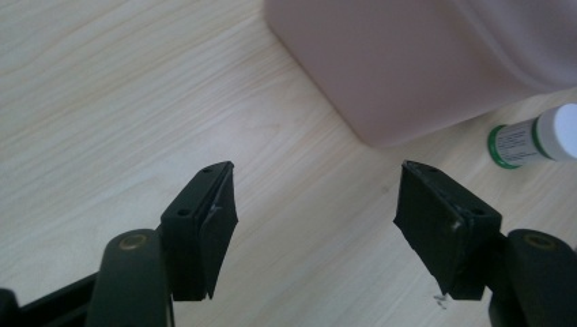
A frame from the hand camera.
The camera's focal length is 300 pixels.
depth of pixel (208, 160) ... 7.7 inches
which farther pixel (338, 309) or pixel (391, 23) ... Pixel (338, 309)
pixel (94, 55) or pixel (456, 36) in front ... Pixel (456, 36)
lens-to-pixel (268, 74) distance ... 8.5 inches
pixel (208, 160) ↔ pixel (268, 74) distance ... 3.0 inches
